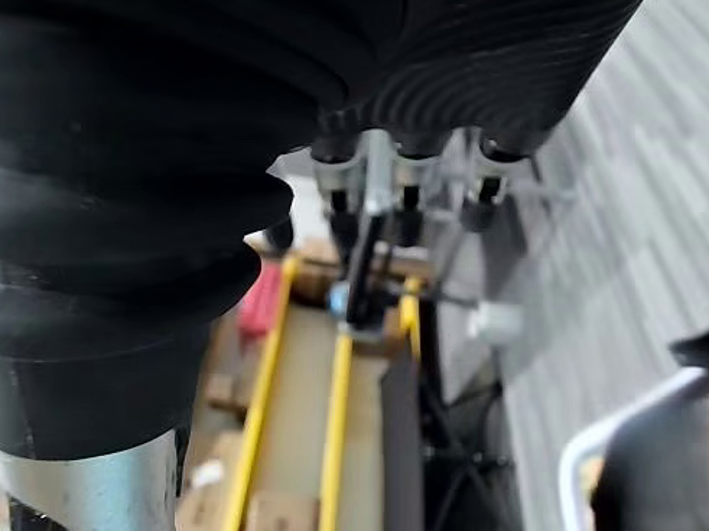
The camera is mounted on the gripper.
The distance between the lens and the point at x=446, y=81 is 9.0 cm.
Going straight from the point at x=585, y=364 to the point at x=657, y=155 covers 55.6 cm.
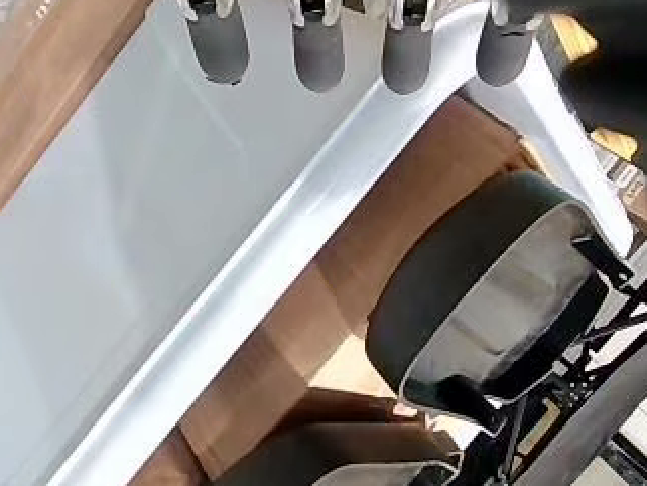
The distance between the lens and the point at x=59, y=386 is 35.5 cm.
Going straight from the point at x=347, y=329 to the point at x=57, y=396 covers 16.9 cm.
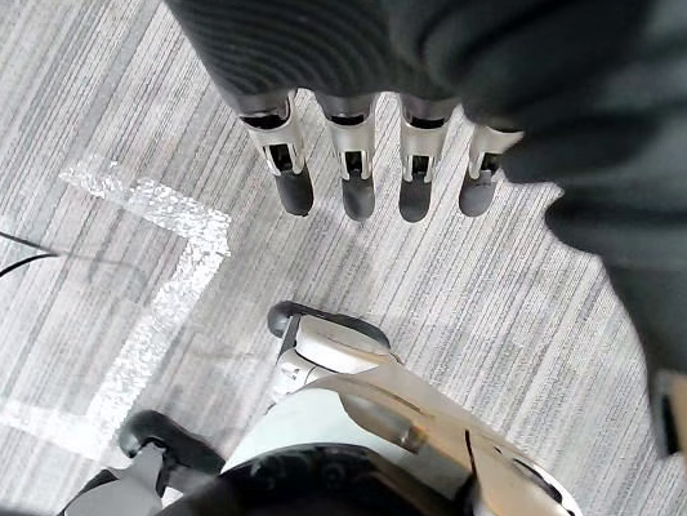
The distance between the lens and the point at x=65, y=5 is 61.3 cm.
Going straight from the point at x=65, y=5 to the point at x=471, y=511 covers 79.0 cm.
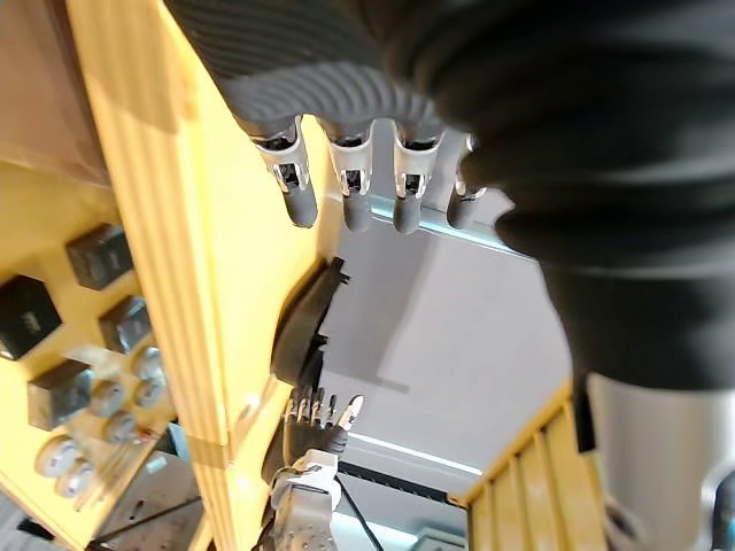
The distance between the lens and the point at x=209, y=123 is 17.0 cm.
Going straight from the point at x=238, y=327 to the point at x=400, y=90 covers 27.1 cm.
